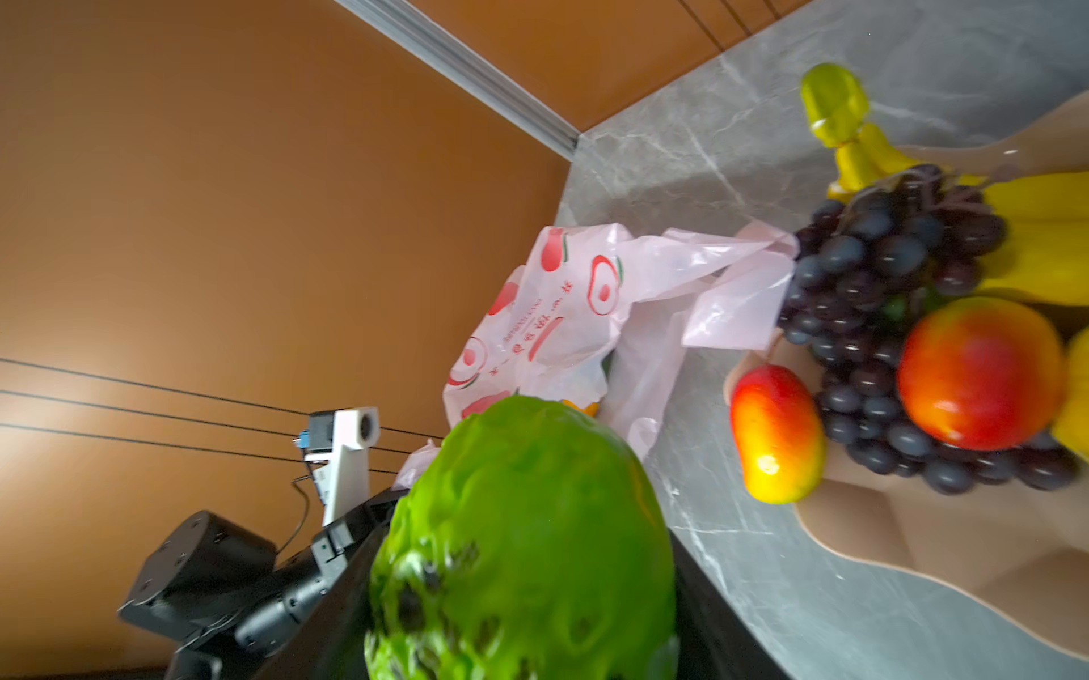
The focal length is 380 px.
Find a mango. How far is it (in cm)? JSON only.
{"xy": [773, 409], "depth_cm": 24.0}
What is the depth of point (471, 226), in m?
0.741
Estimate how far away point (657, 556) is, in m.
0.071
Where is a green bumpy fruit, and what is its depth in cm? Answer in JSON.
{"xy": [523, 568], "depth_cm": 6.2}
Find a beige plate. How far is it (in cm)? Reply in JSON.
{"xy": [977, 551], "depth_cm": 19.6}
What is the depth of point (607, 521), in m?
0.069
